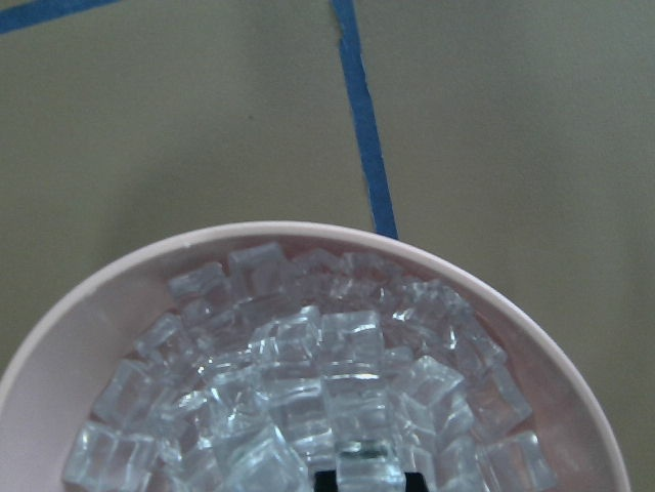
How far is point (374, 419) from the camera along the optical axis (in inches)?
6.77

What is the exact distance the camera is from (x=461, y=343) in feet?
0.573

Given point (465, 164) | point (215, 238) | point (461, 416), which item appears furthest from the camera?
point (465, 164)

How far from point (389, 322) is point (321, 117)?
10.0cm

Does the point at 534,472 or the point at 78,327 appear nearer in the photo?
the point at 78,327

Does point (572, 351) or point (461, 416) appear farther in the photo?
point (572, 351)

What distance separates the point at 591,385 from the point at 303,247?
0.525 ft

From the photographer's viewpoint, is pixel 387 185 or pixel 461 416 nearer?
pixel 461 416

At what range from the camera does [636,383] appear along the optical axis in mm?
225

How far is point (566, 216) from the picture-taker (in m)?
0.216

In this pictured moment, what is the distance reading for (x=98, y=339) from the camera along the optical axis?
168 millimetres

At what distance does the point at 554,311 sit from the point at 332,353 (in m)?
0.115

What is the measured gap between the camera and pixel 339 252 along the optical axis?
0.175m

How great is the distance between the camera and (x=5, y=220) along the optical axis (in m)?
0.240

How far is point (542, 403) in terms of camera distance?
0.165 m

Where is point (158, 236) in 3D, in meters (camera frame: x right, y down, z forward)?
(-0.084, -0.004, 0.234)

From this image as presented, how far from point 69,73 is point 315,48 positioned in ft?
0.391

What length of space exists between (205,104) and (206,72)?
0.047 feet

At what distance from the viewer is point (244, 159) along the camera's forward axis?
22.5 cm

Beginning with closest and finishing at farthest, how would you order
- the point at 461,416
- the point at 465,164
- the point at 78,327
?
1. the point at 78,327
2. the point at 461,416
3. the point at 465,164

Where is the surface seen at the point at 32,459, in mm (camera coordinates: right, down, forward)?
(-103, 75, 164)

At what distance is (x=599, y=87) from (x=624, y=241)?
2.75 inches

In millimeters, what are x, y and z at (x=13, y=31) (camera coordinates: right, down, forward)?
(-151, -102, 225)
